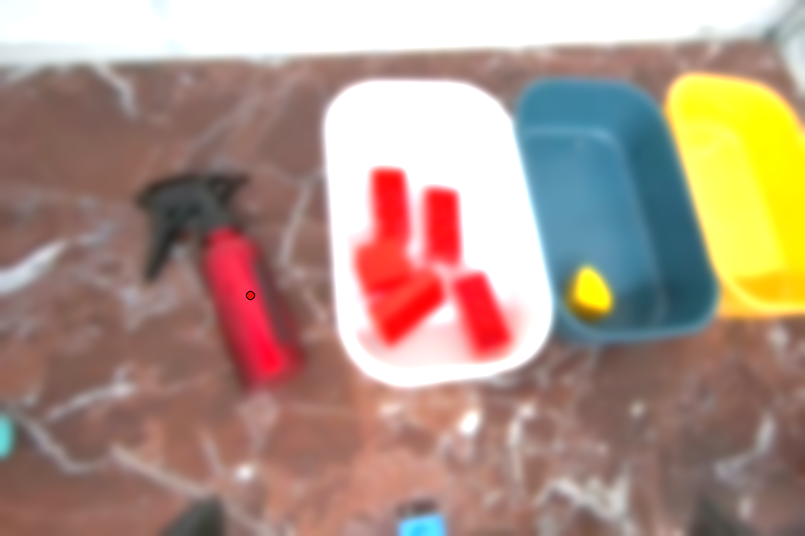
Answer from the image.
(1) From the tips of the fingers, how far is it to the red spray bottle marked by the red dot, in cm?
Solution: 29.0 centimeters.
